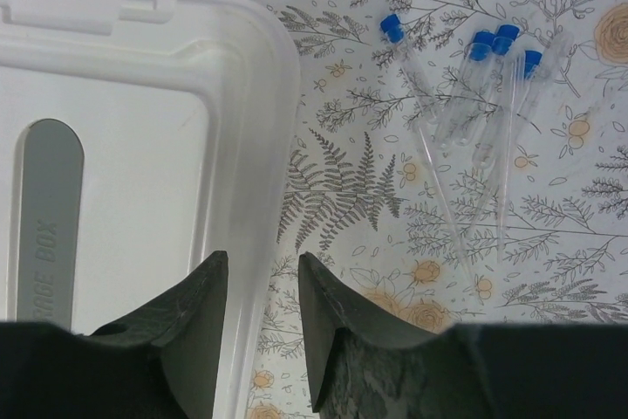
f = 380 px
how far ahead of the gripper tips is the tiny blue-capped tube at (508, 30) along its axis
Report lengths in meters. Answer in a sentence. Depth-wise, along the approach, the tiny blue-capped tube at (508, 30) lies in front of the fingers by 0.179 m.
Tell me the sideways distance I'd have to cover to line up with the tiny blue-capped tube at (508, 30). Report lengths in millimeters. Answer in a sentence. With respect to the gripper tips, the lateral displacement of the tiny blue-capped tube at (508, 30) is 169 mm to the right.
